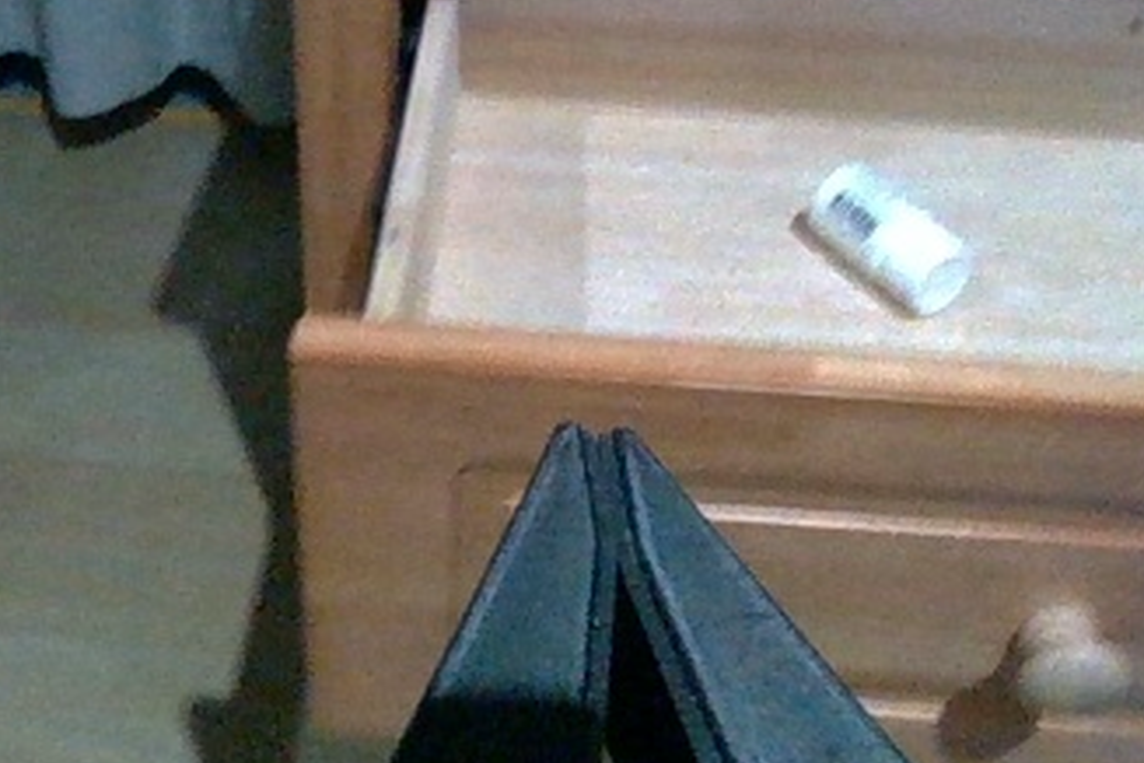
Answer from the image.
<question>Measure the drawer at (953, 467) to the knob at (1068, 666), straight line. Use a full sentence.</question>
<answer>The distance of the drawer at (953, 467) from the knob at (1068, 666) is about 59 mm.</answer>
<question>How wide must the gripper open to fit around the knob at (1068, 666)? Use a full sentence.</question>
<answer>Side to side, the width of the knob at (1068, 666) is about 25 mm.</answer>
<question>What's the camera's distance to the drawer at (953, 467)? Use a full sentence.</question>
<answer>From where the picture was taken, the drawer at (953, 467) is about 299 mm away.</answer>
